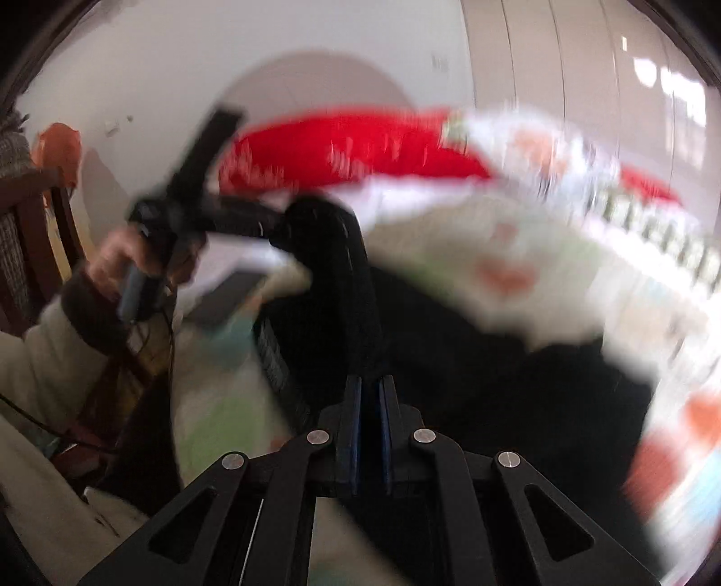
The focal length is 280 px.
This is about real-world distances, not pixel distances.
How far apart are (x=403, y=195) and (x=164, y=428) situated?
58.4cm

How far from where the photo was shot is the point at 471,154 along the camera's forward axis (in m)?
0.607

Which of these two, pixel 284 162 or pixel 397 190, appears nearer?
pixel 397 190

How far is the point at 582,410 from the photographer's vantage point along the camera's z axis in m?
0.158

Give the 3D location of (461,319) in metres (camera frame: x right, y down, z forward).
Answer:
(0.084, 0.008, 0.241)

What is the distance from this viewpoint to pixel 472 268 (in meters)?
0.336

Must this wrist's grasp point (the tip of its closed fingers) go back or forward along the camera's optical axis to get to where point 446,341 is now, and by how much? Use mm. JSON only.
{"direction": "forward", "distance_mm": 93}

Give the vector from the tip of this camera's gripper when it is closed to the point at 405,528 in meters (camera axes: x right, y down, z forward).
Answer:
(0.022, 0.097, 0.001)

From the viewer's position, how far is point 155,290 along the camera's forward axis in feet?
0.649

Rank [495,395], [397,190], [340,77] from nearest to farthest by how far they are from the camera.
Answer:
1. [495,395]
2. [397,190]
3. [340,77]

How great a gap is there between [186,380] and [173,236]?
0.153 m

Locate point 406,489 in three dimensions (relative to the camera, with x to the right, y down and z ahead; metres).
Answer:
(0.011, 0.049, 0.064)

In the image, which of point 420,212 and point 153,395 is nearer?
point 153,395

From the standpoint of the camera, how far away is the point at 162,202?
5.96 inches

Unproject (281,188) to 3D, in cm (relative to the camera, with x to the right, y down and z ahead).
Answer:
(-26.7, -37.7, 77.0)

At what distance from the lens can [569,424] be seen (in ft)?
0.502

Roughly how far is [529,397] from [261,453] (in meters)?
0.210

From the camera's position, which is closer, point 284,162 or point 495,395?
point 495,395

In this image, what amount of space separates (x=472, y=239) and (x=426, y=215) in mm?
115

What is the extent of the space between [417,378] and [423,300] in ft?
0.274

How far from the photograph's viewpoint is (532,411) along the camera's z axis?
170 mm

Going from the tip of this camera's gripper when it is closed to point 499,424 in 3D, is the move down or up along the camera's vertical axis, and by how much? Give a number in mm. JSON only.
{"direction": "down", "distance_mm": 44}

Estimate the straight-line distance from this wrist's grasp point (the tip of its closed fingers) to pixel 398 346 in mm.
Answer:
96

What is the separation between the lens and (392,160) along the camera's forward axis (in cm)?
66.7

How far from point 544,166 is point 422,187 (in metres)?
0.311

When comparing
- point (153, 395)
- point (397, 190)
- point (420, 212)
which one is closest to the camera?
point (153, 395)

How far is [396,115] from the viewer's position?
637mm
